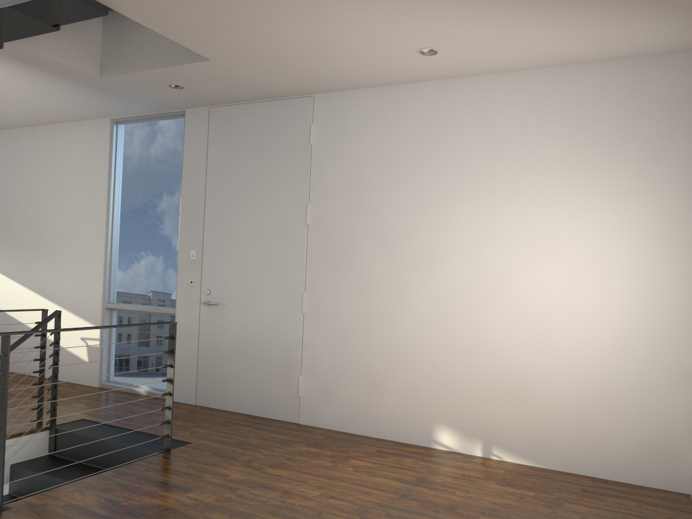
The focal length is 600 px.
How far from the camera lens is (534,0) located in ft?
8.31

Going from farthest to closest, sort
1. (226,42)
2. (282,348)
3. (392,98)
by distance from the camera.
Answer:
(282,348)
(392,98)
(226,42)

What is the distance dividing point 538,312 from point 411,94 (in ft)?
4.97

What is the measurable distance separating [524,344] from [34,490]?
2836 millimetres

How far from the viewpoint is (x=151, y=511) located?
245 centimetres

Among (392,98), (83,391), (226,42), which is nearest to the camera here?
(226,42)

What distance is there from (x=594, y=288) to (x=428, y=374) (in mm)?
1053

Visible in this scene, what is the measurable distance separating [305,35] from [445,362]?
1967mm

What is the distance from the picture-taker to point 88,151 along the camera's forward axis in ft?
16.3

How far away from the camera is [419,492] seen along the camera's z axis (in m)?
2.81

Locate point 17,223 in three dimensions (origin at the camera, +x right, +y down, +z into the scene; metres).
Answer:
(-2.95, -0.47, 5.38)

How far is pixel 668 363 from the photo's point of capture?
3.00 meters

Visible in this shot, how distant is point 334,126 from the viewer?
3916 mm

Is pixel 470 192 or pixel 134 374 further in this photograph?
pixel 134 374

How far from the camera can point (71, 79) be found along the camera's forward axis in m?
3.92

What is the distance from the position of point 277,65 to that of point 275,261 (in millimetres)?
1288

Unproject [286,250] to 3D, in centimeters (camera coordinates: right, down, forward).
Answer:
(-41, -17, 406)

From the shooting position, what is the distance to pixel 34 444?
11.7 feet

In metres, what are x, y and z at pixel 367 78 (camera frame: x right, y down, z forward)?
(0.13, -1.19, 3.62)

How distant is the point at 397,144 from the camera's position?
3707 millimetres

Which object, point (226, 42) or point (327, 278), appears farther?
point (327, 278)

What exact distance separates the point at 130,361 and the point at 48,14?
292 cm

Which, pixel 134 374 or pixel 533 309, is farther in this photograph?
pixel 134 374
